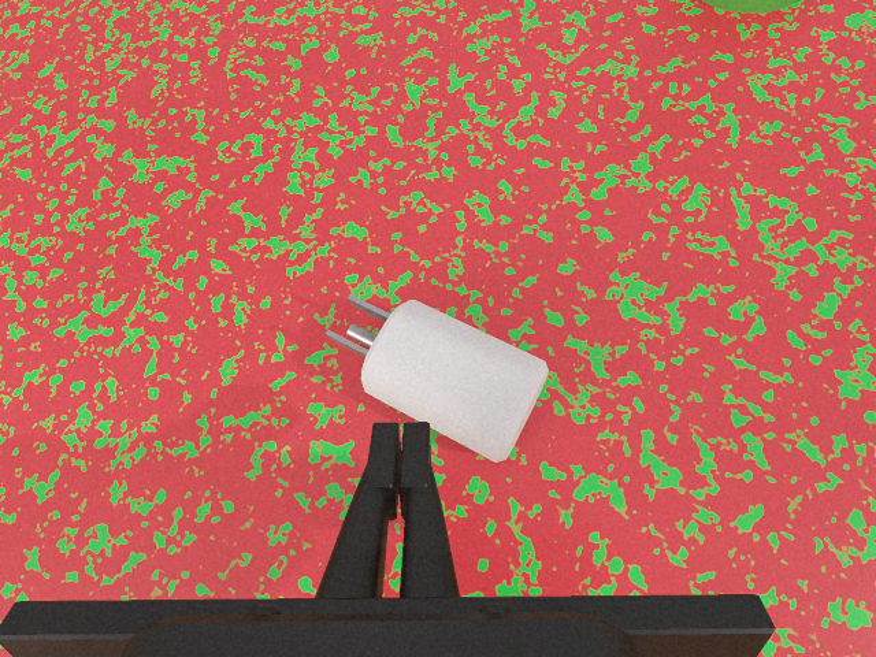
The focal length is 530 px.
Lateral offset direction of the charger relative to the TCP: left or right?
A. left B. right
B. right
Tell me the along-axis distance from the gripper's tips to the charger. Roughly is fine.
1 inch
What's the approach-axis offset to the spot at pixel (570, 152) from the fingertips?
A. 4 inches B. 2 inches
A. 4 inches
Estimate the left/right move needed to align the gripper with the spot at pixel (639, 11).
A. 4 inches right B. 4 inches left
A. 4 inches right
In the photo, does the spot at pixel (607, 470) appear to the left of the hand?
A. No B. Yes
A. No
